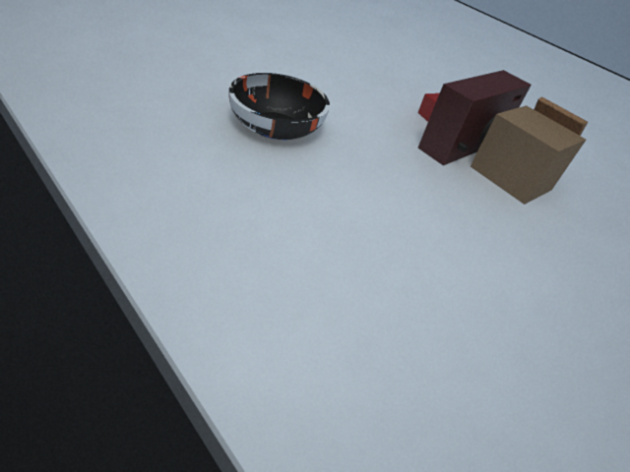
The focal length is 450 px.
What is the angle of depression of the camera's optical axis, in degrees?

42°

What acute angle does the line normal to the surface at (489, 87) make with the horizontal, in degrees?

90°

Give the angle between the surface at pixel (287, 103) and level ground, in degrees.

43°

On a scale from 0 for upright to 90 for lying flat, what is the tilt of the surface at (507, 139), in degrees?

0°

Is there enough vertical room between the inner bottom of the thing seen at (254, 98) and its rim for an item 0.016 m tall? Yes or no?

Yes

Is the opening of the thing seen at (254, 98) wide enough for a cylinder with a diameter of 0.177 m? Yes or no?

No

